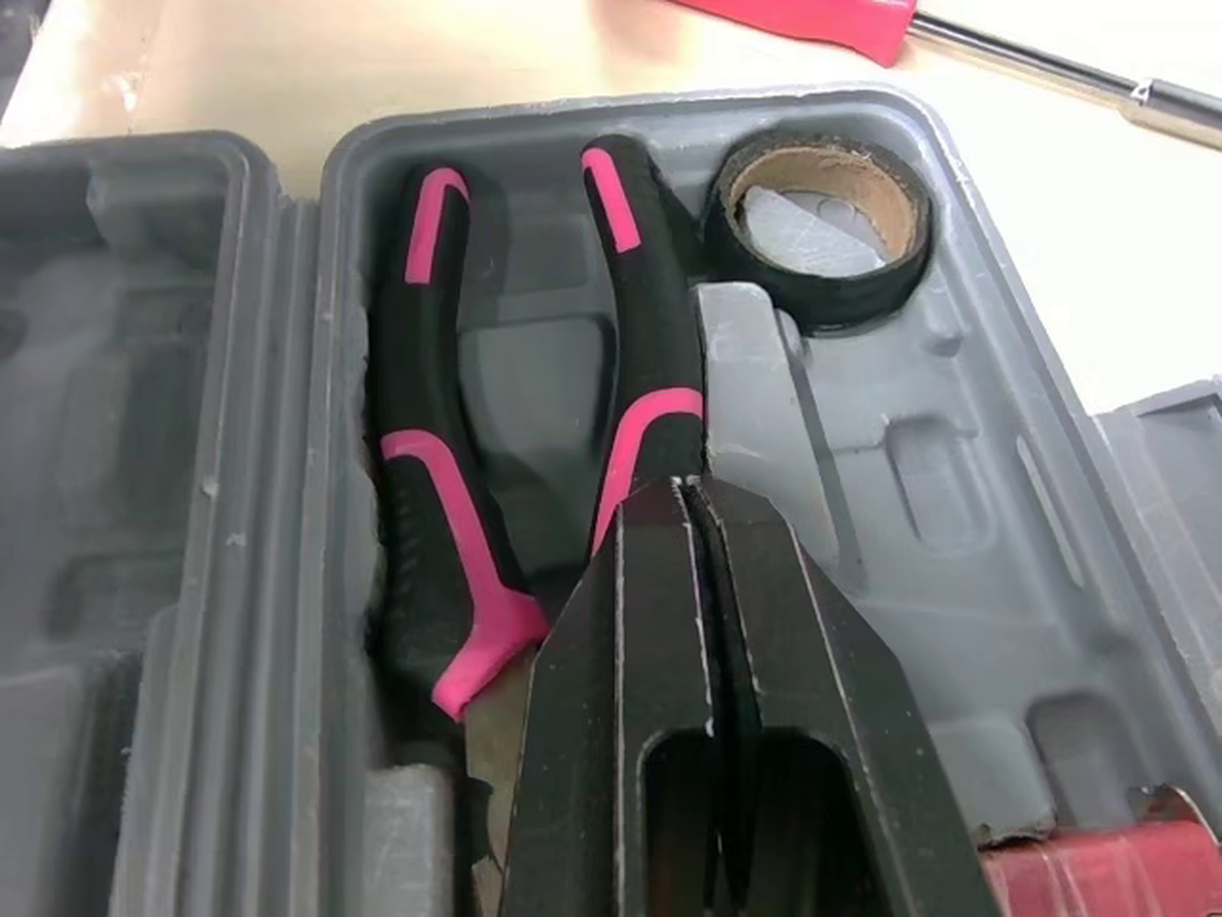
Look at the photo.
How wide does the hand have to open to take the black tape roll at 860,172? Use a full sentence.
The real-world width of the black tape roll at 860,172 is close to 3.9 cm.

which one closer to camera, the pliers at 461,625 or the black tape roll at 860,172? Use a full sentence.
In the depth comparison of the pliers at 461,625 and the black tape roll at 860,172, the closer one is the pliers.

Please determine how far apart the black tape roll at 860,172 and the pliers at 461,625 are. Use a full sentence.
As the crow flies, the black tape roll at 860,172 to the pliers at 461,625 is 10.7 cm.

